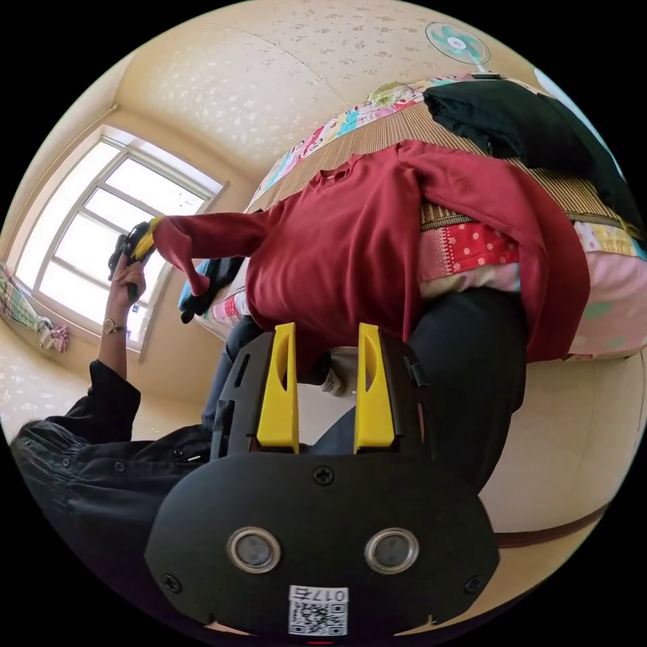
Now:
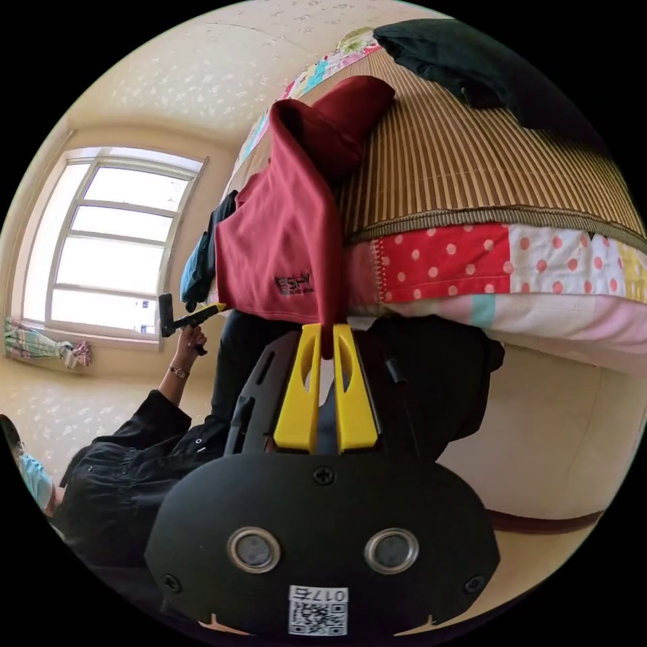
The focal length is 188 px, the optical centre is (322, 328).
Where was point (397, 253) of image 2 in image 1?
[461, 235]
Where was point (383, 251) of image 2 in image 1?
[449, 234]
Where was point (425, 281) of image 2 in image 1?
[486, 252]
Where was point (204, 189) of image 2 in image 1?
[219, 211]
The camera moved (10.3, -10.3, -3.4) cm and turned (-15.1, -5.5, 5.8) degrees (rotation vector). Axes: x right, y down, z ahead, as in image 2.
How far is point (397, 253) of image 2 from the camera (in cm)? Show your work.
Same point in image 1: (461, 235)
Lens distortion: too large to triangulate
Estimated depth ≈ 15.7 cm
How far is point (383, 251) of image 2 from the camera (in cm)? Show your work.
Same point in image 1: (449, 234)
Lens distortion: too large to triangulate
Estimated depth ≈ 16.7 cm
